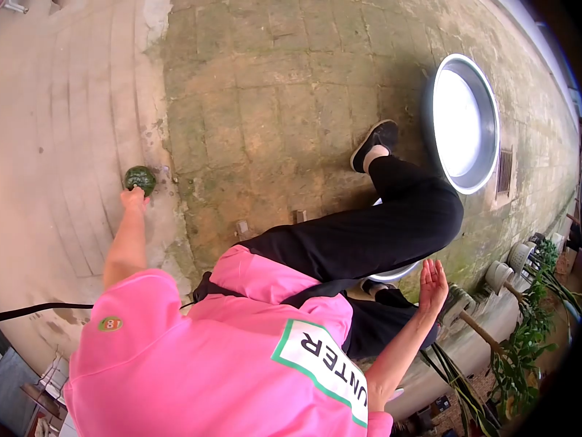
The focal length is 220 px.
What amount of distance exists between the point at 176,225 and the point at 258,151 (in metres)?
0.373

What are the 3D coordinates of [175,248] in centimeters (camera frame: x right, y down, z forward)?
(-40.6, 11.0, 71.0)

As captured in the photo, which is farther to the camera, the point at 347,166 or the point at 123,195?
the point at 347,166

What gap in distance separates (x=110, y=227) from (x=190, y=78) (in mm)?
585

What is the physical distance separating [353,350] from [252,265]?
0.339 metres

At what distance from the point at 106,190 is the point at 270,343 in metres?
0.727

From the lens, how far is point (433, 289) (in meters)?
0.455

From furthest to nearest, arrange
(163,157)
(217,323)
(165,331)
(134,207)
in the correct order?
1. (163,157)
2. (134,207)
3. (217,323)
4. (165,331)

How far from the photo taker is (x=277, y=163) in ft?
2.227

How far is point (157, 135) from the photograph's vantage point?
0.573m

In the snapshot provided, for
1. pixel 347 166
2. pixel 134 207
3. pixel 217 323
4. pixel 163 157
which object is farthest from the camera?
pixel 347 166

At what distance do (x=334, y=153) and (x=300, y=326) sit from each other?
58.5 centimetres

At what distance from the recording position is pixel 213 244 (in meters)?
0.734

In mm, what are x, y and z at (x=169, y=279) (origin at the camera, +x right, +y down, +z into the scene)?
(-144, 77, 235)

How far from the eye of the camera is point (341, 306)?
0.374 meters

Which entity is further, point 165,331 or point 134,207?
point 134,207

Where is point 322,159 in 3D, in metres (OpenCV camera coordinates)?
(0.106, -0.189, 0.700)

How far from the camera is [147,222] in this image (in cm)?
65.1

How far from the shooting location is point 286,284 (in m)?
0.342

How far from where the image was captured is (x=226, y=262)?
0.392m

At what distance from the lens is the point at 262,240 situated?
1.306ft

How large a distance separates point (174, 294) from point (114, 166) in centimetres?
60.2
